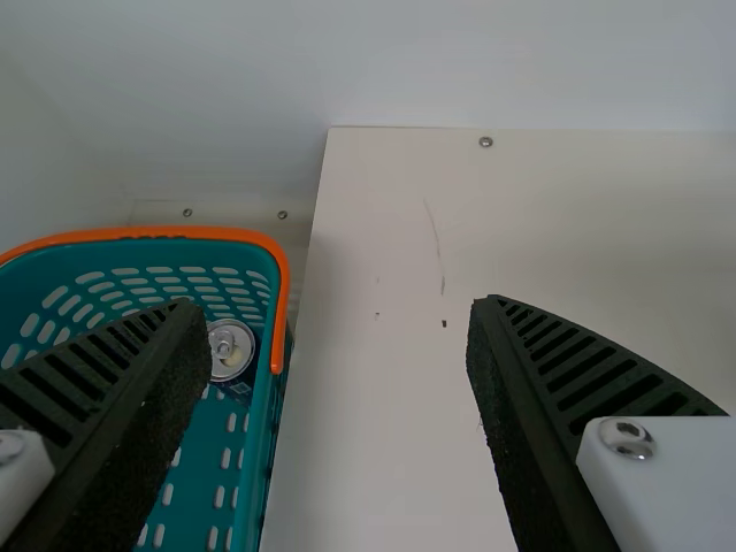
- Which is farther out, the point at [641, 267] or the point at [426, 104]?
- the point at [426, 104]
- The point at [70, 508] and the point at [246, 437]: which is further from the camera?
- the point at [246, 437]
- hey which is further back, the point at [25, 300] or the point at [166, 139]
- the point at [166, 139]
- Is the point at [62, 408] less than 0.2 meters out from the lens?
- yes
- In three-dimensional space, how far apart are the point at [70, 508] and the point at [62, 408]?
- 0.022 meters
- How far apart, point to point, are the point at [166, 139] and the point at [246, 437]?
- 0.389 meters
